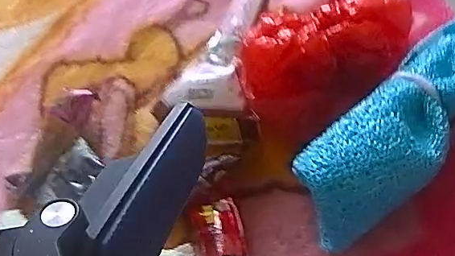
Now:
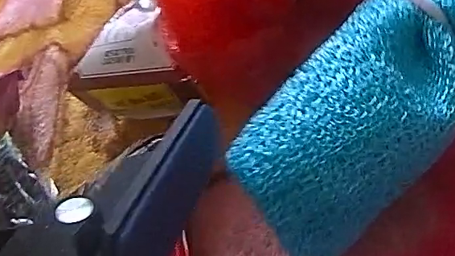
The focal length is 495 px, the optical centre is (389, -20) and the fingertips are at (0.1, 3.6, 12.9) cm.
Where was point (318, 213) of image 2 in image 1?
[350, 205]
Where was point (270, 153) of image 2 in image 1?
[325, 163]
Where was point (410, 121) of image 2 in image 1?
[412, 156]
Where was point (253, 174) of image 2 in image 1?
[315, 174]
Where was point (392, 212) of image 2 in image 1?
[391, 217]
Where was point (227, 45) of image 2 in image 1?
[288, 98]
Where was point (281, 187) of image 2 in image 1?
[330, 184]
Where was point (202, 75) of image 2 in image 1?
[266, 116]
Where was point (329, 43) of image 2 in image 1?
[364, 104]
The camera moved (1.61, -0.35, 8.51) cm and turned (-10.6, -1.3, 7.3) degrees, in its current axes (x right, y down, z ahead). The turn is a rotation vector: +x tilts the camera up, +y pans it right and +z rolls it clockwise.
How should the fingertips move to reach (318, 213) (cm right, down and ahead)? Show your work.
Match in image 1: (350, 205)
Lens distortion: large, but it mostly cancels out here
With the camera's turn undone = (350, 205) rotated by (10.6, 1.3, -7.3) degrees = (385, 104)
Parallax in y = 104 - 213 = -109 px
Pixels from centre = 104 - (-20) = 124 px
Depth = (focal length * move down - pixels from centre * move ahead) / parallax = (495 * (-0.35) - 124 * 8.51) / (-109) = (-173.25 - 1055.24) / (-109) = -1228.49 / (-109) = 11.3 cm
Right of the camera: about -1.8 cm
Down from the camera: about 5.8 cm
Offset = (right, down, depth) - fingertips = (-1.8, 5.8, 11.3) - (0.1, 3.6, 12.9) = (-1.9, 2.2, -1.6) cm
If I closed now, would that point be between the fingertips? maybe
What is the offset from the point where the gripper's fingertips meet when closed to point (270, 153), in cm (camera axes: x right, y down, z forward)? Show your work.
Match in image 1: (325, 163)
Lens distortion: large, but it mostly cancels out here
With the camera's turn undone = (325, 163) rotated by (10.6, 1.3, -7.3) degrees = (356, 70)
Parallax in x = 356 - 270 = 86 px
Pixels from centre = 356 - 389 = -33 px
Depth = (focal length * move right - pixels from centre * move ahead) / parallax = (495 * 1.61 - (-33) * 8.51) / 86 = (796.95 - (-280.83)) / 86 = 1077.78 / 86 = 12.5 cm
Right of the camera: about -3.2 cm
Down from the camera: about 4.7 cm
Offset = (right, down, depth) - fingertips = (-3.2, 4.7, 12.5) - (0.1, 3.6, 12.9) = (-3.3, 1.1, -0.4) cm
If I closed now, would that point be between the fingertips? maybe
